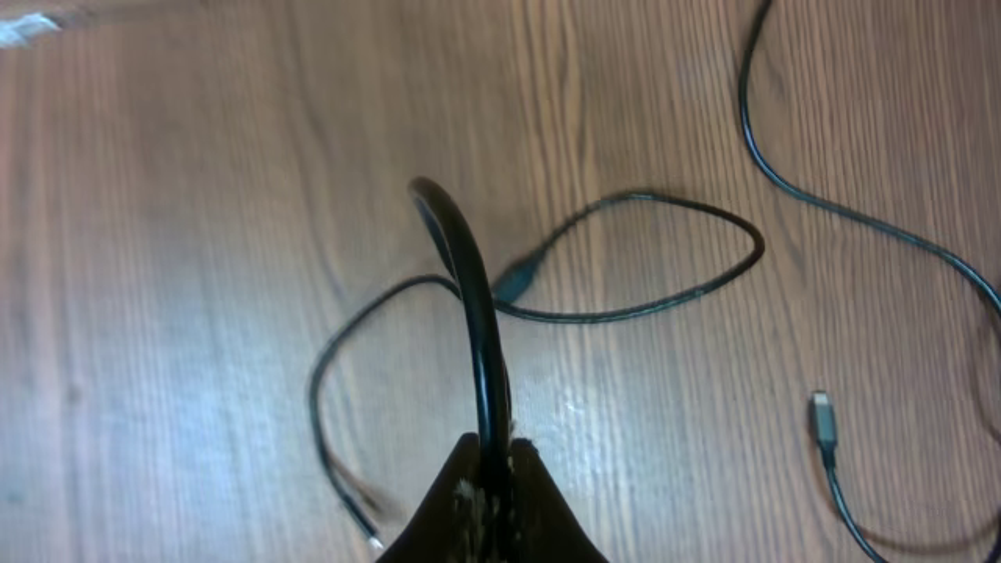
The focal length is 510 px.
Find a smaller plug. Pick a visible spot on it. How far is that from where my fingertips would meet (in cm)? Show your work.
Where the fingertips would meet: pixel (497, 462), depth ≈ 9.5 cm
Smaller plug: pixel (821, 407), depth ≈ 31.5 cm
Forward = object depth − fingertip depth = 31.5 − 9.5 = 22.0 cm
Right of the fingertips ≈ 20.0 cm
Down from the fingertips ≈ 4.5 cm
Total distance = √(forward² + right² + down²) = √(22.0² + 20.0² + 4.5²) = 30.1 cm
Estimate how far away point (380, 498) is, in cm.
32.1
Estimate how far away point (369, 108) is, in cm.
31.2
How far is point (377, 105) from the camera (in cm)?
31.2
